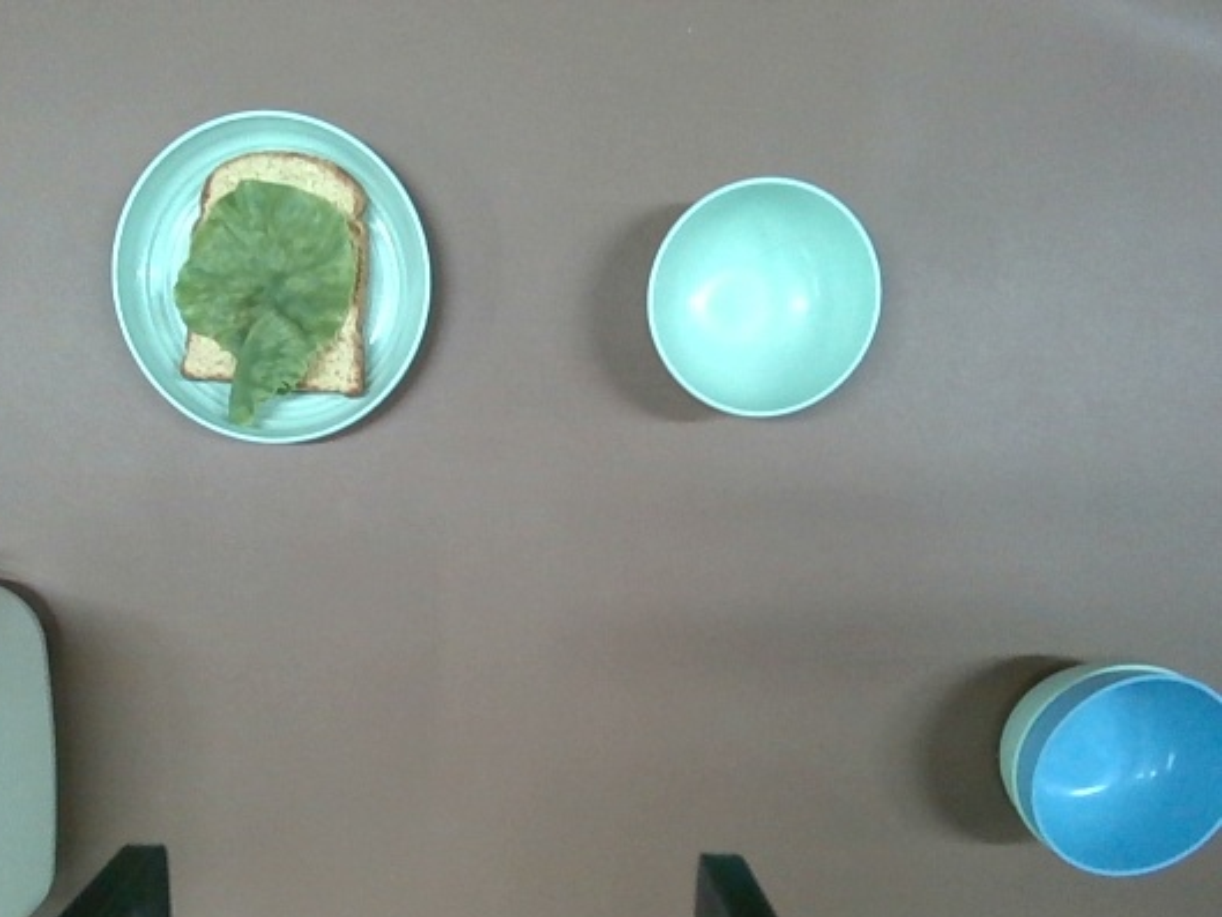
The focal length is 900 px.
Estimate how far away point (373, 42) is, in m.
0.549
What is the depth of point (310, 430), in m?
0.572
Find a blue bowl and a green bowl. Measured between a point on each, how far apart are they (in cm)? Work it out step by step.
Blue bowl: at (1133, 777), depth ≈ 59.0 cm
Green bowl: at (1017, 733), depth ≈ 57.2 cm
Gap in the image plane ≈ 9.4 cm
Depth gap = 59.0 - 57.2 = 1.8 cm
Straight-line distance = √(gap in the image plane² + depth gap²) = √(9.4² + 1.8²) = 9.6 cm
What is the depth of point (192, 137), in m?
0.541
